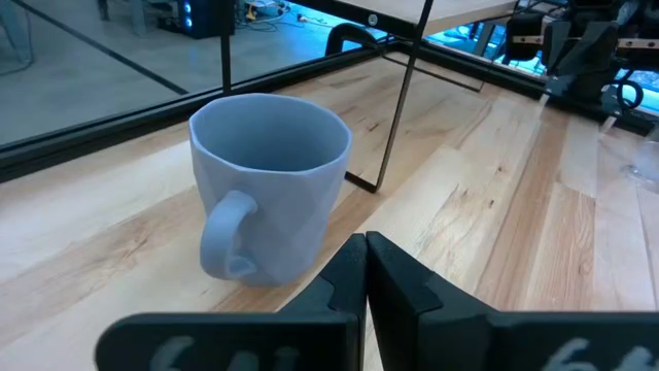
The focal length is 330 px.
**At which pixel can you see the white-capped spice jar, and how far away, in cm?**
This photo doesn't show any white-capped spice jar.

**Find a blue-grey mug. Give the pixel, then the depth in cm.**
269,186, 15.3 centimetres

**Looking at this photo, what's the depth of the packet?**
There isn't a packet in this view.

